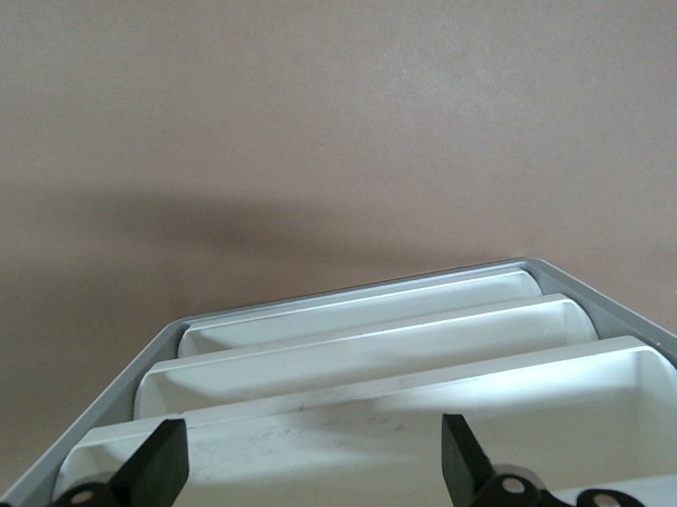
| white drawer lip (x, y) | column 352, row 396 |
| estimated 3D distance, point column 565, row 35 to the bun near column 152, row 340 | not in this picture |
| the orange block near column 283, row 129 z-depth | no orange block visible |
